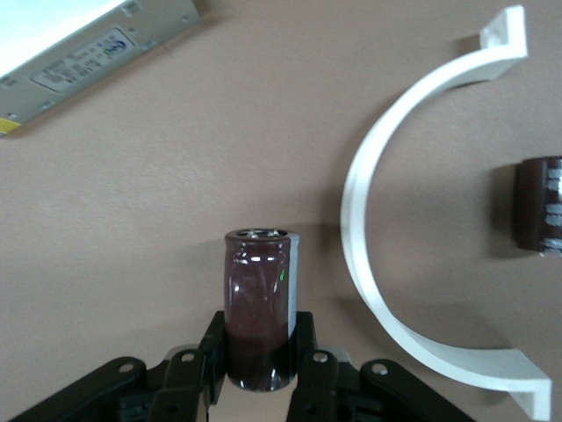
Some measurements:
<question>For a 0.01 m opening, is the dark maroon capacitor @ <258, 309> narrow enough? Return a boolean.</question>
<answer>false</answer>
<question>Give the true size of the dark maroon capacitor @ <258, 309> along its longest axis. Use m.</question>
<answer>0.063 m</answer>
